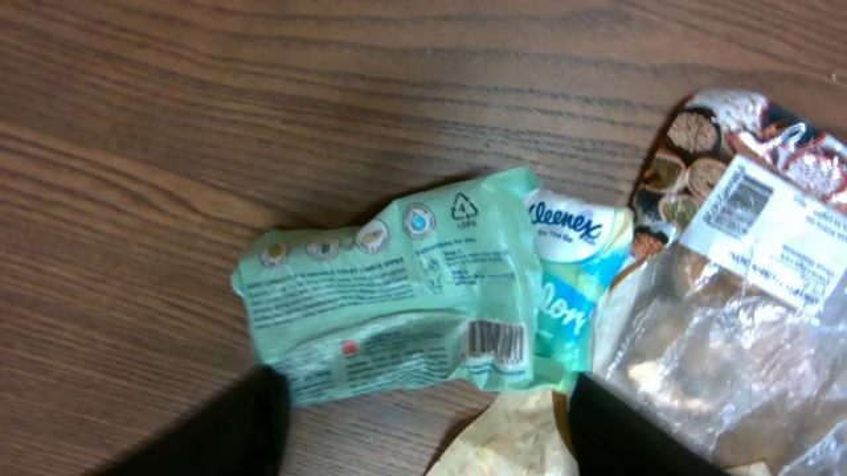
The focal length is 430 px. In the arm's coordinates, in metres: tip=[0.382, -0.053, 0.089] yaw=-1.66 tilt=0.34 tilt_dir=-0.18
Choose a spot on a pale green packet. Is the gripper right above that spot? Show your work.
Pale green packet: pixel (392, 303)
Spot straight below the gripper: (417, 311)
Gap right in the picture ≈ -0.009 m
Gap up in the picture ≈ 0.002 m
Picture right, in the arm's axes = (cos(yaw), sin(yaw)) = (cos(-1.66), sin(-1.66)) = (-0.089, -0.996)
Picture up, in the arm's axes = (-sin(yaw), cos(yaw)) = (0.996, -0.089)
Move = gap right × picture right + gap up × picture up = -0.009 × (-0.089, -0.996) + 0.002 × (0.996, -0.089) = (0.003, 0.009) m
New position = tip + move = (0.382, -0.053) + (0.003, 0.009) = (0.385, -0.044) m
Length of the move = √(0.003² + 0.009²) = 0.009 m
Lined up (within 0.02 m)? 0.009 < 0.02, so yes
